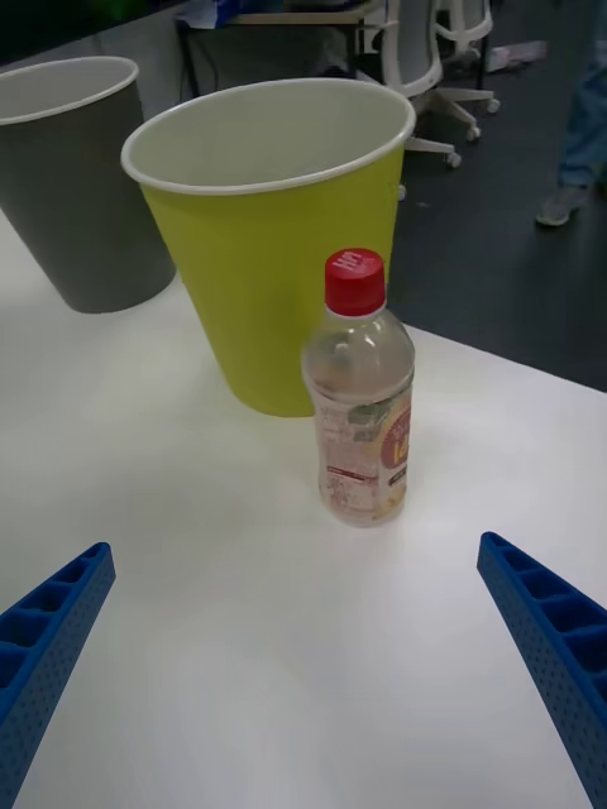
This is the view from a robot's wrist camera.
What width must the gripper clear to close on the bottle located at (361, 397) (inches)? 2.4 in
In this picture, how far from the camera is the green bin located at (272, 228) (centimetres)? 30.6 cm
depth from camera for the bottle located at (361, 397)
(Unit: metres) 0.277 m
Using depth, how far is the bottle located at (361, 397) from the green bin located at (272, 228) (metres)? 0.120 m
